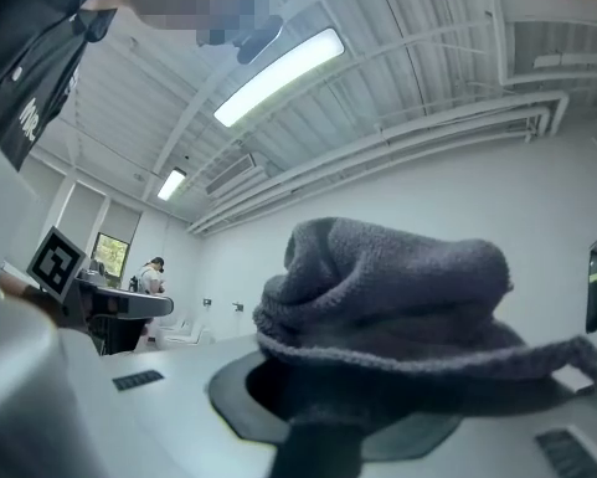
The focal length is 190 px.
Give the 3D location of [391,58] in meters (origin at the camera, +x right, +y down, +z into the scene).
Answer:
(0.649, -1.432, 0.992)

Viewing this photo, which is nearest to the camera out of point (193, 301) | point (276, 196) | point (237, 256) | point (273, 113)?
point (273, 113)

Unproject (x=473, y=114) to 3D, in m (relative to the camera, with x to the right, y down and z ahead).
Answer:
(1.336, -1.010, 0.901)

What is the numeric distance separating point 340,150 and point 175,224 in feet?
12.991

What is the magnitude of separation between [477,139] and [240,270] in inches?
132.60

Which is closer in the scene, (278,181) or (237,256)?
(278,181)

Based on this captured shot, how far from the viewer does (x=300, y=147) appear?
212.5cm

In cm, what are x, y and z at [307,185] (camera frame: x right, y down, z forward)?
(10.2, -70.1, 242.4)

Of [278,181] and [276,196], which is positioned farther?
[276,196]

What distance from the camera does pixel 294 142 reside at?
2.067 metres

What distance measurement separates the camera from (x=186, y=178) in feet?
9.603

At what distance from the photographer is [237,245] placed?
128.99 inches

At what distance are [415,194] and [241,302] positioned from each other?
2.611 m

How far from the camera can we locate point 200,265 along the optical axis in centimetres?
419.8

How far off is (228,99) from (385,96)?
1.339m

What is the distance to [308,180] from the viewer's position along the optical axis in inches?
80.50

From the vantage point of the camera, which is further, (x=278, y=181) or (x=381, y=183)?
(x=278, y=181)

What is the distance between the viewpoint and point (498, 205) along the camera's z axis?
937mm

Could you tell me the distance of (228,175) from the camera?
2.461 m

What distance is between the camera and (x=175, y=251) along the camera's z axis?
12.710 feet

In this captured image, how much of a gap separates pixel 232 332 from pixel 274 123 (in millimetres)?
2767

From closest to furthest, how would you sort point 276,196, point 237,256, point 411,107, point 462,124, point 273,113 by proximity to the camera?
point 462,124
point 411,107
point 273,113
point 276,196
point 237,256

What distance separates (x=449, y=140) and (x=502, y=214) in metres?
0.846
